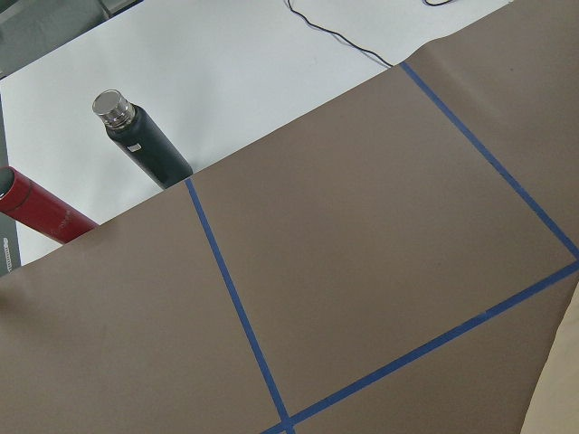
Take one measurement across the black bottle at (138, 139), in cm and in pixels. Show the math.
Physical size ≈ 6.5 cm
Edges: (124, 151), (156, 126)
Size in the image = sqrt((156 - 124)^2 + (151 - 126)^2) = 41 px
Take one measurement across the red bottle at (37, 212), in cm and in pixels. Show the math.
Physical size ≈ 6.0 cm
Edges: (28, 226), (51, 193)
Size in the image = sqrt((51 - 28)^2 + (226 - 193)^2) = 40 px
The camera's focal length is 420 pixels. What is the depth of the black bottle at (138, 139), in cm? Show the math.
Distance = focal length * physical size / size in the image = 420 * 6.5 / 41 = 66.6 cm
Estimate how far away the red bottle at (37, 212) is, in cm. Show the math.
Distance = focal length * physical size / size in the image = 420 * 6.0 / 40 = 63.0 cm
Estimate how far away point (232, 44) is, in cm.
95.4
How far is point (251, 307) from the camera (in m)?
0.57
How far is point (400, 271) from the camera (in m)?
0.54
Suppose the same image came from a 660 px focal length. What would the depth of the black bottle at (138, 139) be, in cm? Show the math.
Distance = focal length * physical size / size in the image = 660 * 6.5 / 41 = 104.6 cm
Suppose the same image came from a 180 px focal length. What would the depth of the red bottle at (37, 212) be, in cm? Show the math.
Distance = focal length * physical size / size in the image = 180 * 6.0 / 40 = 27.0 cm
